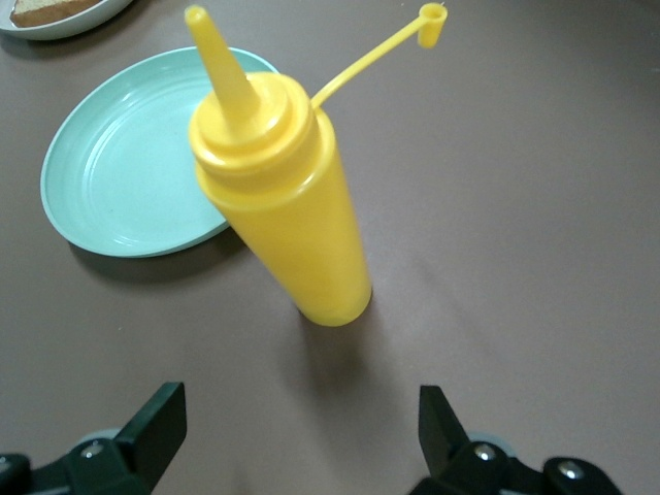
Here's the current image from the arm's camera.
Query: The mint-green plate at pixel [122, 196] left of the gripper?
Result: Yes.
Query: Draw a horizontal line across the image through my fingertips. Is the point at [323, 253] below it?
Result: No.
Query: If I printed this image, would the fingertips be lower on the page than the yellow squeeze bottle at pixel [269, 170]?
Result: Yes.
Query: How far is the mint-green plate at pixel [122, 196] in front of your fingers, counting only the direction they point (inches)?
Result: 6.0 inches.
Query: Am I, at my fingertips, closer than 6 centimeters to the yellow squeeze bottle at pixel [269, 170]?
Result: No.
